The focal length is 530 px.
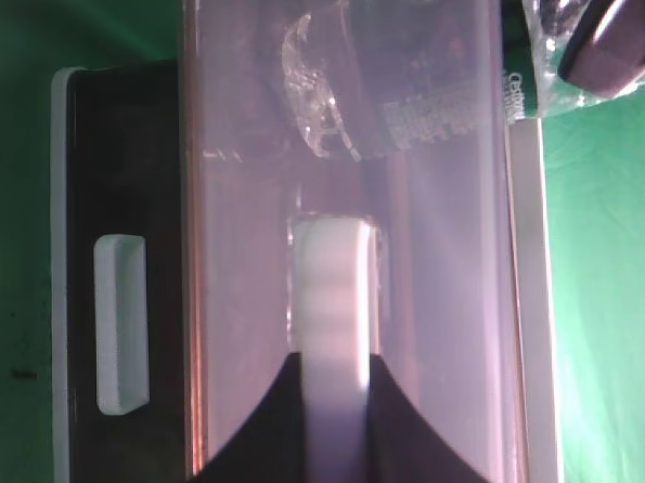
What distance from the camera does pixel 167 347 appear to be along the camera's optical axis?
12.47 inches

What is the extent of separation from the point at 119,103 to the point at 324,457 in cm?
30.7

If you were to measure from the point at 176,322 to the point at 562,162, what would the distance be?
35.4 centimetres

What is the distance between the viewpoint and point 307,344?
100 mm

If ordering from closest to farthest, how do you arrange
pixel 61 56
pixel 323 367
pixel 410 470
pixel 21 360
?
pixel 410 470 → pixel 323 367 → pixel 21 360 → pixel 61 56

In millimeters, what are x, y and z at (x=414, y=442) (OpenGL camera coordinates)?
(14, -30, -80)

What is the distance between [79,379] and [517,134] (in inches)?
11.29

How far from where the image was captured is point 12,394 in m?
0.30

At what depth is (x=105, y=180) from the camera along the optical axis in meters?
0.34

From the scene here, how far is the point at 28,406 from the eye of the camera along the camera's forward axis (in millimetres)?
311

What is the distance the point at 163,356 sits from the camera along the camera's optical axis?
31.7 centimetres

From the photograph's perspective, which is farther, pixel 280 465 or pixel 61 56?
pixel 61 56

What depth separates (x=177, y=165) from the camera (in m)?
0.33

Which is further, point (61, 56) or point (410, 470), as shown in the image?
point (61, 56)

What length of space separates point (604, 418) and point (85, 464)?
0.40m

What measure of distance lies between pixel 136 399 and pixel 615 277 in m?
0.39

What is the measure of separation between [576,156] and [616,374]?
19.0 centimetres

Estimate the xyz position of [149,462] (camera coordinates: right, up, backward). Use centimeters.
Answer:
(-10.0, -12.8, -31.4)

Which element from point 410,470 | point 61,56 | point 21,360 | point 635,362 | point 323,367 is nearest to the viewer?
point 410,470

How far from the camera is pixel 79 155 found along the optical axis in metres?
0.34

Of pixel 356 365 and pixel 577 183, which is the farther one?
pixel 577 183

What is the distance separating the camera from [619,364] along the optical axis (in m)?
0.45

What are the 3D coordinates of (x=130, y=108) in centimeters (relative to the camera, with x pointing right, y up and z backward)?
(-12.2, 8.4, -34.0)
